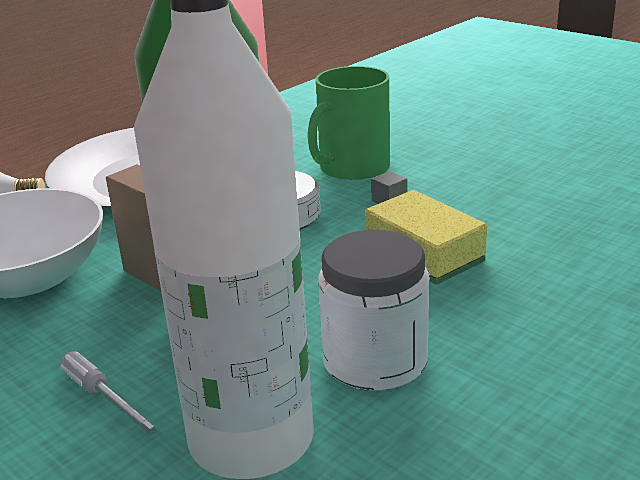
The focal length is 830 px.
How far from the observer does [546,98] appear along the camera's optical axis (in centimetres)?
112.5

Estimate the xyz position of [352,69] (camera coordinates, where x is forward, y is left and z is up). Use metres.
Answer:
(0.948, -0.037, 0.196)

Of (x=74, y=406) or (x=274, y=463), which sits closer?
(x=274, y=463)

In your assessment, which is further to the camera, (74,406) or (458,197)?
(458,197)

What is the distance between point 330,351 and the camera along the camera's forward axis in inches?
23.86

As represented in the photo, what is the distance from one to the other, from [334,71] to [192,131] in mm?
542

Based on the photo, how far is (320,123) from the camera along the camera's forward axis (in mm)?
923

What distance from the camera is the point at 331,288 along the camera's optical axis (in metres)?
0.58

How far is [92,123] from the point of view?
3056 millimetres

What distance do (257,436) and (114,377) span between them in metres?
0.17

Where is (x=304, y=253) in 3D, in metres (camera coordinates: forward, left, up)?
(0.790, 0.015, -0.013)

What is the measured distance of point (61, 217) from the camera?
0.82 meters

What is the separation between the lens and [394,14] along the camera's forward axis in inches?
166.22

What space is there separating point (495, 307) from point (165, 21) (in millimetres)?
353

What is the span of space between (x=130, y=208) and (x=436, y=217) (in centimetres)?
27.5

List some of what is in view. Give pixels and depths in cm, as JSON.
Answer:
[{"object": "screwdriver", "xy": [98, 385], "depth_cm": 61.1}, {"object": "cube", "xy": [387, 187], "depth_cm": 85.0}]

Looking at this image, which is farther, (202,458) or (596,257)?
(596,257)

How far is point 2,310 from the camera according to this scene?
729 mm
